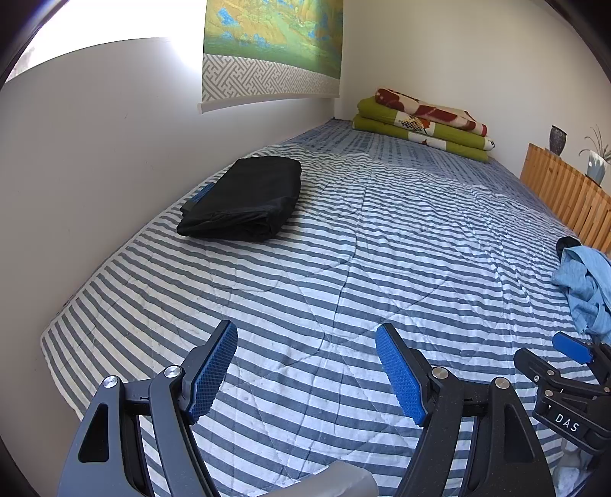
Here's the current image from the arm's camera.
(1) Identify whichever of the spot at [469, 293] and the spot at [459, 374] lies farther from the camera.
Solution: the spot at [469, 293]
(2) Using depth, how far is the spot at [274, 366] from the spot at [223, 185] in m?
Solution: around 0.325 meters
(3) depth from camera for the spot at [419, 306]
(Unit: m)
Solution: around 0.263 meters
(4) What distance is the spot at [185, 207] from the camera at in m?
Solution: around 0.418 meters
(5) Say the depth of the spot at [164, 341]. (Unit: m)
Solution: around 0.223 meters
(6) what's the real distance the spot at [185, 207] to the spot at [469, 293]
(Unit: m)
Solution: around 0.515 meters
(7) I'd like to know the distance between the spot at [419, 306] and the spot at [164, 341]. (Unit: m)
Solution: around 0.304 meters
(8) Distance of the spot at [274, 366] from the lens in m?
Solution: around 0.212 meters
